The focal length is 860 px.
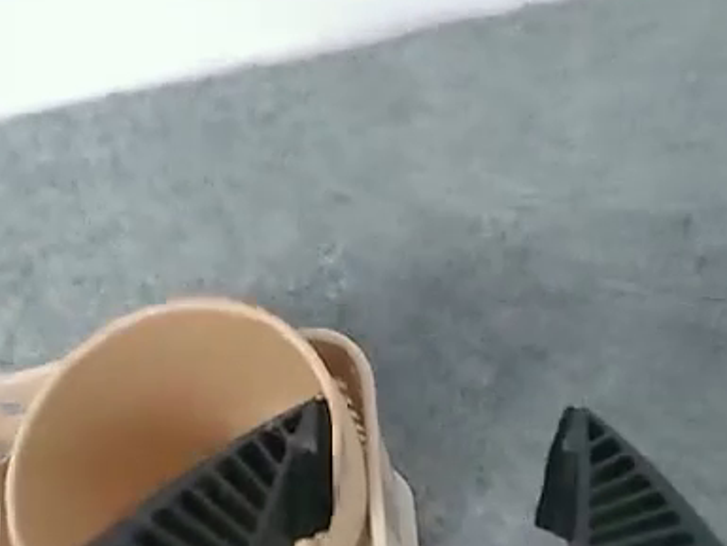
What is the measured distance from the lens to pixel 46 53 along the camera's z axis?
0.52 metres

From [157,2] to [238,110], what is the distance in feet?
0.25

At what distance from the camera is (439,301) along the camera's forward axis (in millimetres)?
423

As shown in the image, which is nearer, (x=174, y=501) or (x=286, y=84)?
(x=174, y=501)

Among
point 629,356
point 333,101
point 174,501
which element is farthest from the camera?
point 333,101

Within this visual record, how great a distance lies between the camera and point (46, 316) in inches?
18.46

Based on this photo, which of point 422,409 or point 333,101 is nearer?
point 422,409

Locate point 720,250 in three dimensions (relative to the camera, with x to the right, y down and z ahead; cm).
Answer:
(16.8, -1.1, 40.5)

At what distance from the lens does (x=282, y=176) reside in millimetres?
476

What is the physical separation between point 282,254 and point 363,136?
81mm

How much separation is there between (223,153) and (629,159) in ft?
0.73

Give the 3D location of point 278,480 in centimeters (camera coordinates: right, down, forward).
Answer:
(-1.1, 2.7, 11.2)

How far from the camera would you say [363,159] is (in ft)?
1.54

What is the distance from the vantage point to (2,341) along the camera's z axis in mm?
468

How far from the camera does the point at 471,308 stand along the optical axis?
1.371 ft

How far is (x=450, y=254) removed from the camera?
0.43m

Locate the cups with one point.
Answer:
(152, 407)

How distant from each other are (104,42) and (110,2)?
0.099ft
